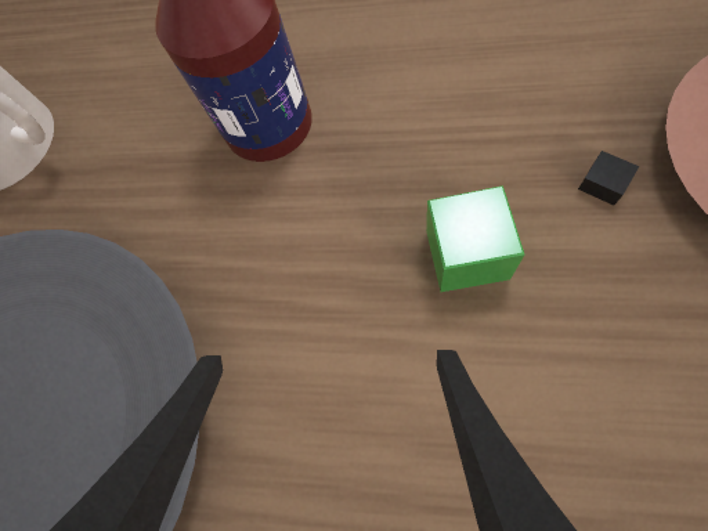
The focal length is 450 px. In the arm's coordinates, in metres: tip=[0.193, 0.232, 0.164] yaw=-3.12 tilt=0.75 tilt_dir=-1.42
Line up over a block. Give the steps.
Block: at (609, 177)
Where the gripper would land, going straight down: (372, 396)
Gap right in the picture ≈ 0.146 m
Gap up in the picture ≈ 0.120 m
Picture right, in the arm's axes = (cos(yaw), sin(yaw)) = (cos(-3.12), sin(-3.12)) = (-1.000, -0.022)
Picture up, in the arm's axes = (-sin(yaw), cos(yaw)) = (0.022, -1.000)
Move = gap right * picture right + gap up * picture up = 0.146 * (-1.000, -0.022) + 0.120 * (0.022, -1.000) = (-0.143, -0.123) m
New position = tip + move = (0.193, 0.232) + (-0.143, -0.123) = (0.050, 0.109) m
Distance to move = sqrt((-0.143)^2 + (-0.123)^2) = 0.189 m
Lined up to begin with (within 0.02 m)? 0.189 >= 0.02, so no
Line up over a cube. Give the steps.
Cube: at (473, 238)
Where the gripper would land, going straight down: (372, 396)
Gap right in the picture ≈ 0.060 m
Gap up in the picture ≈ 0.075 m
Picture right, in the arm's axes = (cos(yaw), sin(yaw)) = (cos(-3.12), sin(-3.12)) = (-1.000, -0.022)
Picture up, in the arm's axes = (-sin(yaw), cos(yaw)) = (0.022, -1.000)
Move = gap right * picture right + gap up * picture up = 0.060 * (-1.000, -0.022) + 0.075 * (0.022, -1.000) = (-0.058, -0.076) m
New position = tip + move = (0.193, 0.232) + (-0.058, -0.076) = (0.135, 0.156) m
Distance to move = sqrt((-0.058)^2 + (-0.076)^2) = 0.096 m
Lined up to begin with (within 0.02 m)? 0.096 >= 0.02, so no
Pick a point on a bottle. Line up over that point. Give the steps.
Bottle: at (239, 72)
Where the gripper would land, going straight down: (372, 396)
Gap right in the picture ≈ -0.059 m
Gap up in the picture ≈ 0.165 m
Picture right, in the arm's axes = (cos(yaw), sin(yaw)) = (cos(-3.12), sin(-3.12)) = (-1.000, -0.022)
Picture up, in the arm's axes = (-sin(yaw), cos(yaw)) = (0.022, -1.000)
Move = gap right * picture right + gap up * picture up = -0.059 * (-1.000, -0.022) + 0.165 * (0.022, -1.000) = (0.063, -0.164) m
New position = tip + move = (0.193, 0.232) + (0.063, -0.164) = (0.256, 0.068) m
Distance to move = sqrt(0.063^2 + (-0.164)^2) = 0.176 m
Lined up to begin with (within 0.02 m)? 0.176 >= 0.02, so no
